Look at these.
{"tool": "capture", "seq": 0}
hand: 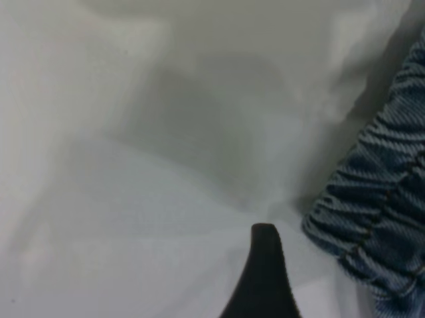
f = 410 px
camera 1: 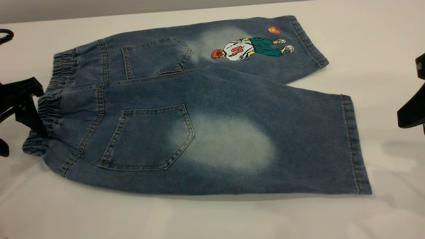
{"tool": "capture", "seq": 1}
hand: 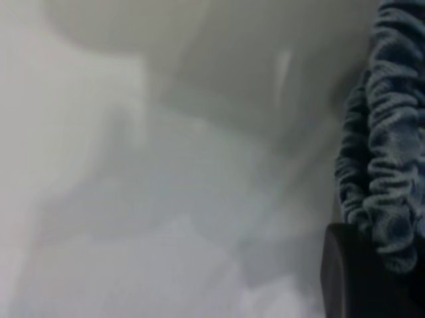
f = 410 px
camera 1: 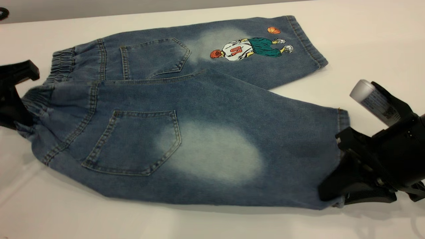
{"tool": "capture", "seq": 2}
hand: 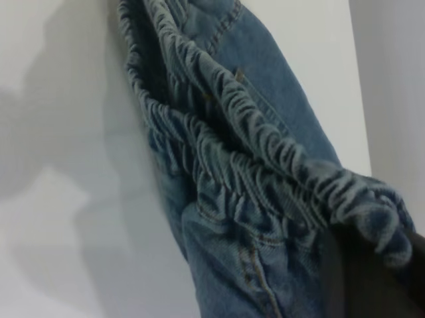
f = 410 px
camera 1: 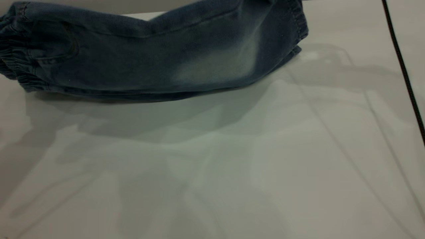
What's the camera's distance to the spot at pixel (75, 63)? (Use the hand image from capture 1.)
about 0.138 m

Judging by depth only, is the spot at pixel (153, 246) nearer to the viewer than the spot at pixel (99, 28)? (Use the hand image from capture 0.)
no

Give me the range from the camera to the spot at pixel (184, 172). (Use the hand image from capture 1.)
about 0.154 m

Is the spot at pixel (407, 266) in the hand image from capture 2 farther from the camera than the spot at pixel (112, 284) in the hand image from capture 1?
no

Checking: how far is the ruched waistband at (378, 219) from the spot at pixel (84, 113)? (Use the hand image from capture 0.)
about 0.093 m

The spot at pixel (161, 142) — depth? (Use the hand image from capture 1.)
about 0.150 m

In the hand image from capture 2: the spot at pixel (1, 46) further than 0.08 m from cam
yes

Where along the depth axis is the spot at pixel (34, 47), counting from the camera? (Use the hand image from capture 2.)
about 0.219 m

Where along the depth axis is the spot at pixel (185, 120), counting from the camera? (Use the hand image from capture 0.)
about 0.126 m

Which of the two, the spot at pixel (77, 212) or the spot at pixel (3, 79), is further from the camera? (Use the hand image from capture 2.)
the spot at pixel (77, 212)

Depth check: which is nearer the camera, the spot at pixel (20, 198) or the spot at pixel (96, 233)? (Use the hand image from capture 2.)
the spot at pixel (20, 198)

